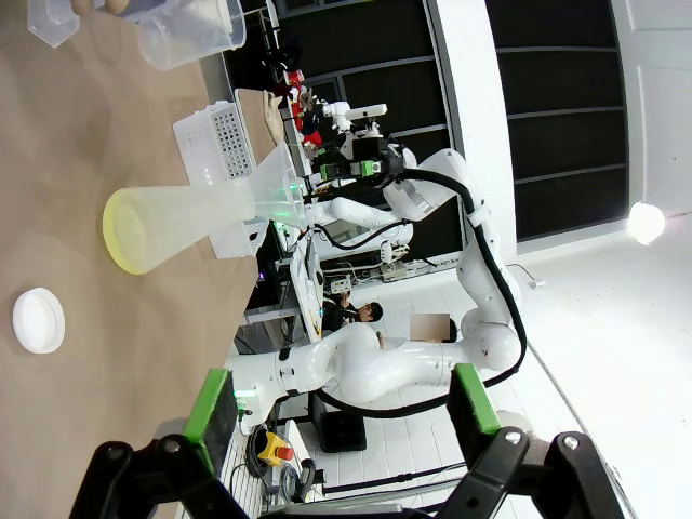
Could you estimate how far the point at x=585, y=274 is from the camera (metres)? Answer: 4.30 metres
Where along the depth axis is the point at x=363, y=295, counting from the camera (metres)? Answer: 5.12 metres
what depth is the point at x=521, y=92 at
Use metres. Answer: 4.09 metres
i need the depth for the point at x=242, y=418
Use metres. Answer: 0.89 metres
